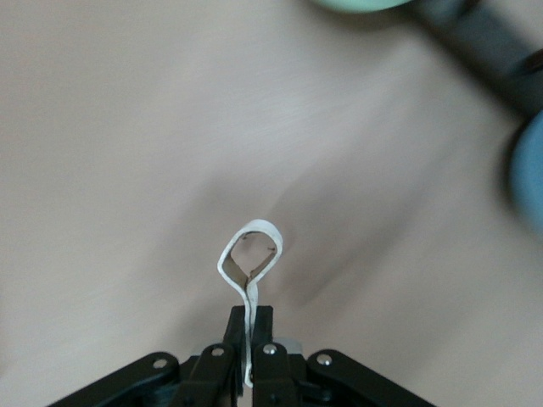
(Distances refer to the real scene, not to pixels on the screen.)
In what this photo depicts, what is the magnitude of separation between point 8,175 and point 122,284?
8.8 centimetres

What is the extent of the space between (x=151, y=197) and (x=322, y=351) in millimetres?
123

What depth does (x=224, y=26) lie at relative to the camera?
17.2cm

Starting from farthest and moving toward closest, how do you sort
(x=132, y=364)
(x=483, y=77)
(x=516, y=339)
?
(x=516, y=339), (x=483, y=77), (x=132, y=364)

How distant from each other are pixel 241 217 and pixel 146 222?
54mm

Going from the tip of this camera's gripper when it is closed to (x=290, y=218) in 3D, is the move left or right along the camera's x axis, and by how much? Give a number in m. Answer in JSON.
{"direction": "right", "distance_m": 0.020}

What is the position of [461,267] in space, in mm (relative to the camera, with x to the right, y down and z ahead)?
(105, 35, 182)

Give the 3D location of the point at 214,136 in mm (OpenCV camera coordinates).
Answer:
(-32, -37, 179)

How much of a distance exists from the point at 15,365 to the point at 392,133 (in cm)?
25.7

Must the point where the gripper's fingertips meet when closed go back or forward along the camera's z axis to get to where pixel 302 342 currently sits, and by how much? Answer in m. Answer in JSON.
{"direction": "forward", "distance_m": 0.026}

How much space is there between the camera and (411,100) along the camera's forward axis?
0.17 meters

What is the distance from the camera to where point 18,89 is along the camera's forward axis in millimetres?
178

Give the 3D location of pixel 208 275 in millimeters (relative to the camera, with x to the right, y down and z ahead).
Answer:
(-37, 41, 187)

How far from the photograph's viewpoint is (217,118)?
178mm

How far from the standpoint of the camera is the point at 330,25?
17.0cm

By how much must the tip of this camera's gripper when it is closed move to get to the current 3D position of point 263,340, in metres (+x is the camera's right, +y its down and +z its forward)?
(0.007, -0.007, -0.037)

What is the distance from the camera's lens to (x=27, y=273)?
0.19 metres

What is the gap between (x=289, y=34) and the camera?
17.1cm

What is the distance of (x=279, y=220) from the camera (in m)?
0.18

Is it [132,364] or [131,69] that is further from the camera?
[131,69]

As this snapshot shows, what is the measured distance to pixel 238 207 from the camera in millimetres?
182

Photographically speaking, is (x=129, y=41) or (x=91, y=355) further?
(x=91, y=355)

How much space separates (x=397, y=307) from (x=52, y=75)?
23.0 cm

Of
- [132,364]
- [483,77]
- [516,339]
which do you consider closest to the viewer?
[132,364]

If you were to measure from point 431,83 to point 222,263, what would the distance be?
0.14m

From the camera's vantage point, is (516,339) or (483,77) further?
(516,339)

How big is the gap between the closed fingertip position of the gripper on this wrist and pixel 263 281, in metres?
0.03
